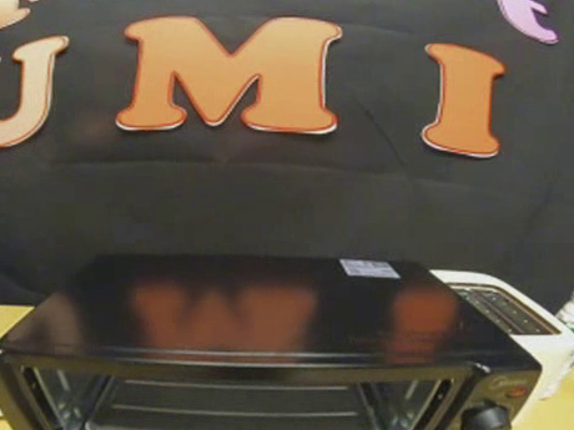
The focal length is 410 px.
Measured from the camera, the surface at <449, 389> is 9.5 inches away.
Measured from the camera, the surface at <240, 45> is 28.6 inches away.
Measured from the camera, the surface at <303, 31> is 28.3 inches away.
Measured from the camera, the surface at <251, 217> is 31.7 inches away.
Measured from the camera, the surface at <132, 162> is 30.2 inches away.
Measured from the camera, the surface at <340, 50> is 28.9 inches away.
